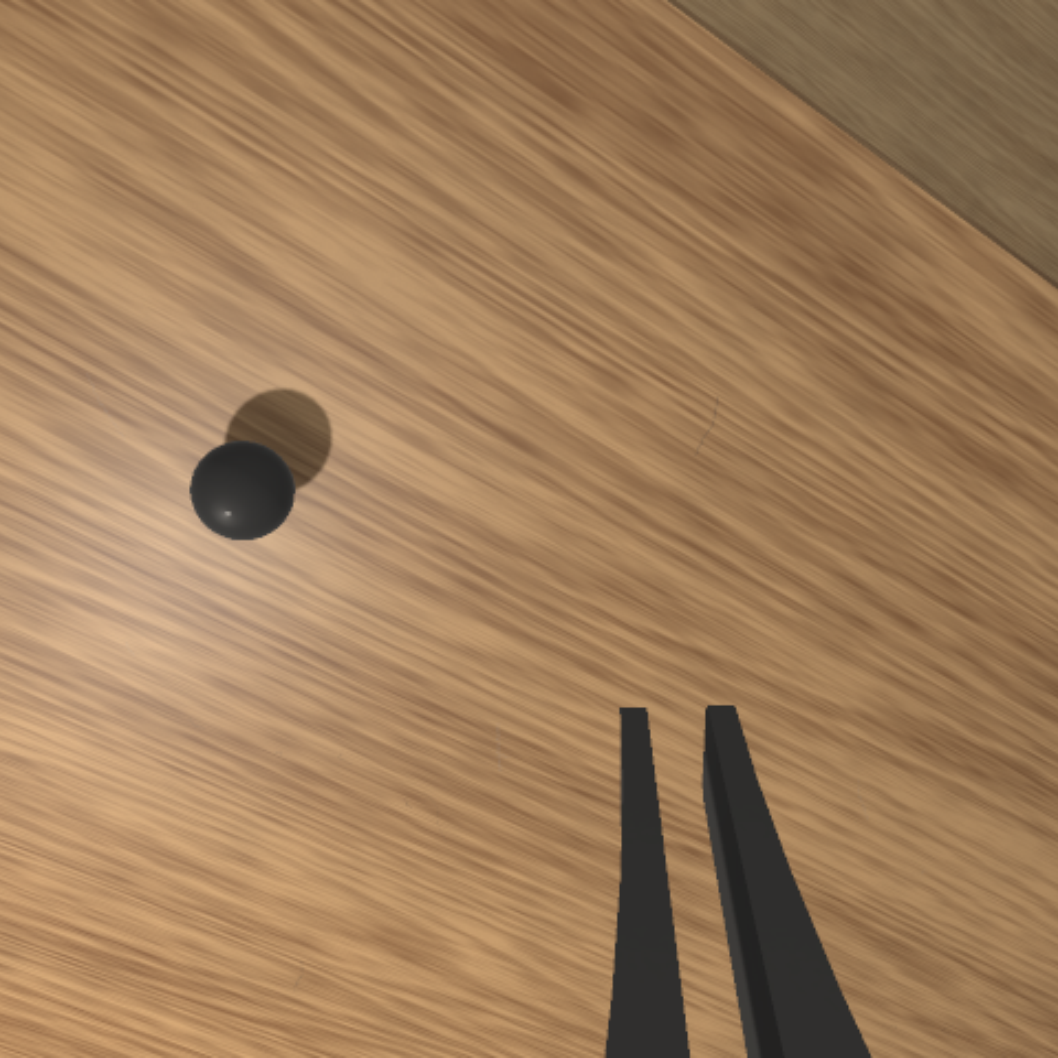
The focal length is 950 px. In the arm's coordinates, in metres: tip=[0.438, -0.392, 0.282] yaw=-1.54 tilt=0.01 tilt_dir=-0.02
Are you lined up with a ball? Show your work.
Ball: at (243, 490)
Where the gripper would land: (597, 240)
Gap right in the image: about -0.138 m
Gap up in the image: about -0.081 m
Image right, in the arm's axes = (cos(yaw), sin(yaw)) = (cos(-1.54), sin(-1.54)) = (0.031, -1.000)
Image up, in the arm's axes = (-sin(yaw), cos(yaw)) = (1.000, 0.031)
Move = gap right * image right + gap up * image up = -0.138 * (0.031, -1.000) + (-0.081) * (1.000, 0.031) = (-0.085, 0.135) m
Goal = tip + move = (0.438, -0.392) + (-0.085, 0.135) = (0.353, -0.257) m
Distance to move = sqrt((-0.085)^2 + 0.135^2) = 0.160 m
Lined up (within 0.02 m)? 0.160 >= 0.02, so no
